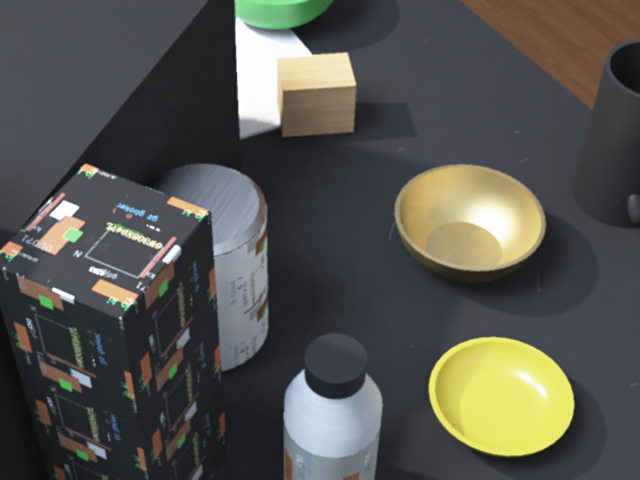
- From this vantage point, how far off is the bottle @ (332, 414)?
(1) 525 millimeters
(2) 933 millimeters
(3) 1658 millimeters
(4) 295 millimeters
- (1)
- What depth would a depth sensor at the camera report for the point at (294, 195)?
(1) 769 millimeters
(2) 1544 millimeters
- (1)
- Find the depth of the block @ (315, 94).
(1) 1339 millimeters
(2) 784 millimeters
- (2)
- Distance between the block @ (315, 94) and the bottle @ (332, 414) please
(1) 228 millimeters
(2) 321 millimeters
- (2)
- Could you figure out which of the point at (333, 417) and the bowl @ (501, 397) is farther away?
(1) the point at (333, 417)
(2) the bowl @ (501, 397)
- (2)
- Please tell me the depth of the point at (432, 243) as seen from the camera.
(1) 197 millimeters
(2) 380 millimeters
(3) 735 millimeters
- (3)
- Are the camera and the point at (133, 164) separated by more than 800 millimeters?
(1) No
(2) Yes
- (1)
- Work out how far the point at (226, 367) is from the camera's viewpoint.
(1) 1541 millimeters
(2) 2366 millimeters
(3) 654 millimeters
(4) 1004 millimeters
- (3)
